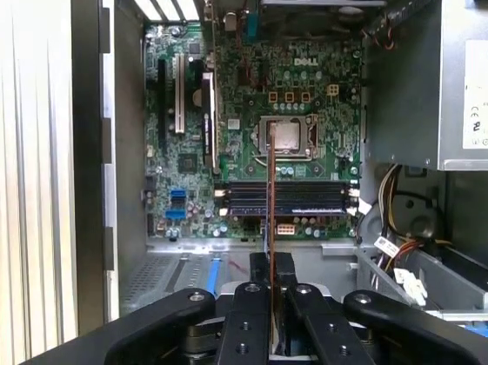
Tell me the width of the motherboard in the real world. A rough figure will do.
~24 centimetres
How far into the scene is the motherboard, counting from the camera? A rough figure will do.
~39 centimetres
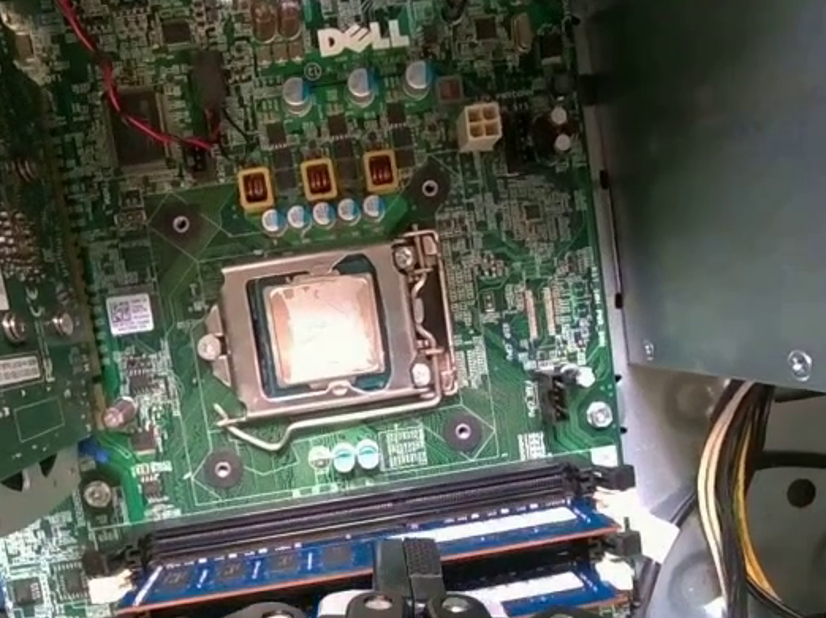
Tell me the width of the processor socket located at (339, 335) in the real world. A rough figure will do.
~5 centimetres
How far into the scene is the processor socket located at (339, 335), counting from the camera? A rough figure will do.
~19 centimetres
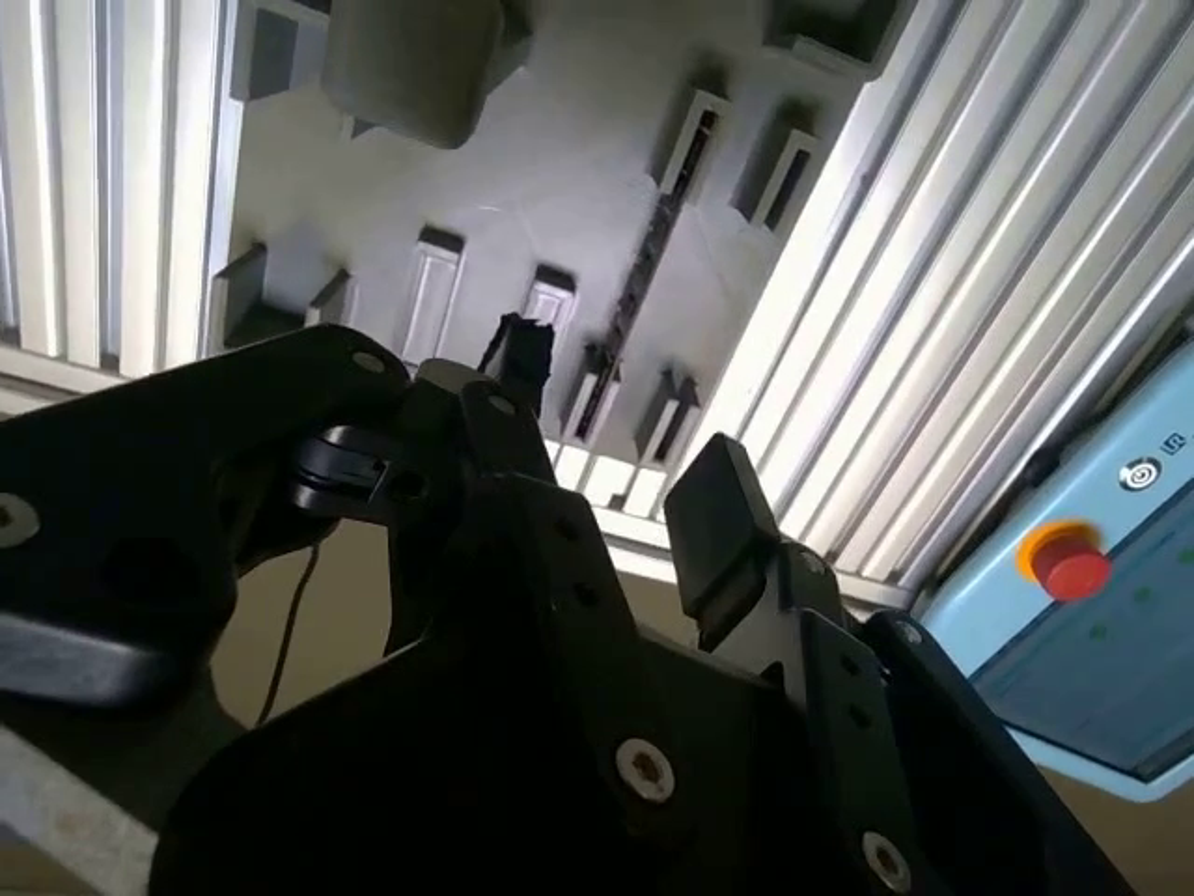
Tell me the width of the red button in the real world. A rough figure will do.
~3 centimetres
How far into the scene is the red button, counting from the camera? A rough figure will do.
~33 centimetres
